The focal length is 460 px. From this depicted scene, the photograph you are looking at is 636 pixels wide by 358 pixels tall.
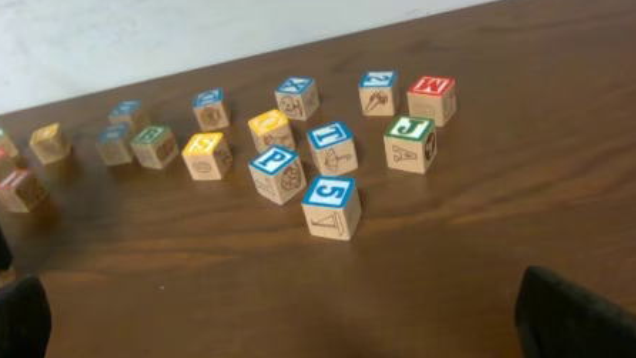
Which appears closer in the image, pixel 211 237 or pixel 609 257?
pixel 609 257

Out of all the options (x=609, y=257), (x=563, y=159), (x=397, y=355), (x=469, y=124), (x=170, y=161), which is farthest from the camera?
(x=170, y=161)

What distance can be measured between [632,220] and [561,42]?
24.5 cm

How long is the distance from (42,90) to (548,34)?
2.093 ft

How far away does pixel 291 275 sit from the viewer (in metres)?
0.305

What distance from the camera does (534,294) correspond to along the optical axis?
0.096 m

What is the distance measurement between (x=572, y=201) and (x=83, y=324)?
33.0 centimetres

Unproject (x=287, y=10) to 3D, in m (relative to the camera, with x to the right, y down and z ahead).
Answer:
(-0.039, -0.212, 0.570)

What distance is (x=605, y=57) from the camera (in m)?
0.429

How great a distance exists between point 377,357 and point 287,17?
0.445m

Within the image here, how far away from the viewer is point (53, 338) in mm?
300

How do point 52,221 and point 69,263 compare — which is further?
point 52,221

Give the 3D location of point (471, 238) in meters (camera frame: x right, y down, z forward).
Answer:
(0.094, 0.037, 0.301)

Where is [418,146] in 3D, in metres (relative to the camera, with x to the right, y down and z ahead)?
(0.072, -0.024, 0.342)

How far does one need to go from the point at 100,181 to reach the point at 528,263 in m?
0.372

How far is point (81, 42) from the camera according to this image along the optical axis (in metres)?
0.575

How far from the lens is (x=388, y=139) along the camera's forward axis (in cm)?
35.3

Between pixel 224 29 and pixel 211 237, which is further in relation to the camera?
pixel 224 29

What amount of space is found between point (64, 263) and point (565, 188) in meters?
0.370

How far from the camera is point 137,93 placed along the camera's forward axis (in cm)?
58.8

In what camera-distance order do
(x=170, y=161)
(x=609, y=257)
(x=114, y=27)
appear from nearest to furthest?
(x=609, y=257), (x=170, y=161), (x=114, y=27)

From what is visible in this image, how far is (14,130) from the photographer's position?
579 millimetres

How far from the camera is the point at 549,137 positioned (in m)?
0.361
